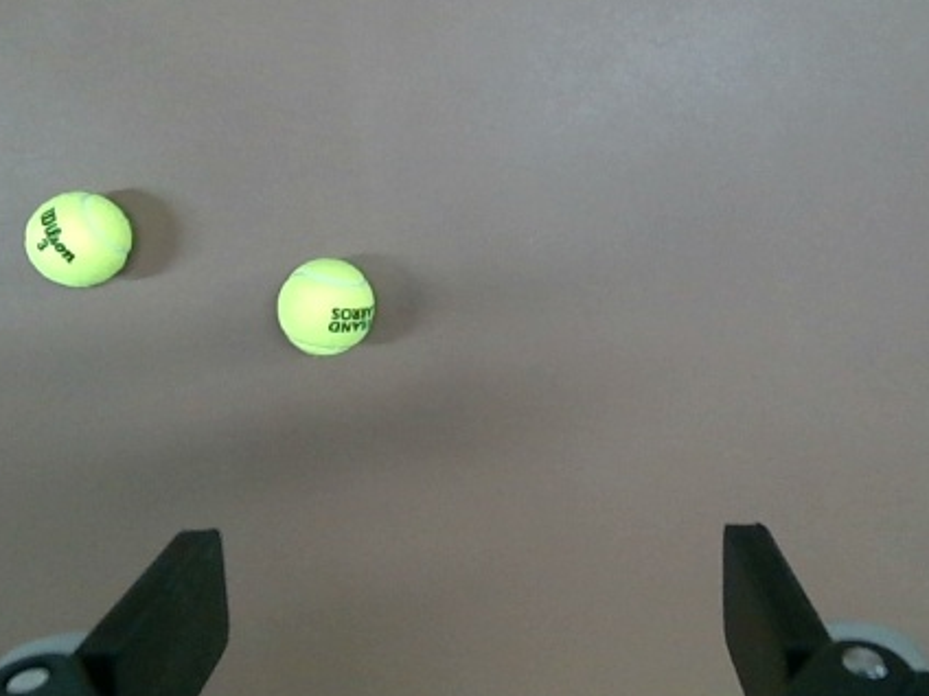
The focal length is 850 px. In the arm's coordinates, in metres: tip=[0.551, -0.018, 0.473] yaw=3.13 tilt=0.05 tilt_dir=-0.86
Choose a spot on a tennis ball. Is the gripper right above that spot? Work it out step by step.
Tennis ball: at (323, 300)
Going straight down, the gripper lands at: (532, 263)
Error right in the picture ≈ -0.143 m
Error up in the picture ≈ -0.019 m
Picture right, in the arm's axes = (cos(yaw), sin(yaw)) = (cos(3.13), sin(3.13)) = (-1.000, 0.012)
Picture up, in the arm's axes = (-sin(yaw), cos(yaw)) = (-0.012, -1.000)
Move = error right × picture right + error up × picture up = -0.143 × (-1.000, 0.012) + (-0.019) × (-0.012, -1.000) = (0.143, 0.017) m
Target = tip + move = (0.551, -0.018) + (0.143, 0.017) = (0.694, -0.001) m
Length of the move = √(0.143² + 0.017²) = 0.144 m
Lined up (within 0.02 m)? 0.144 ≥ 0.02, so no
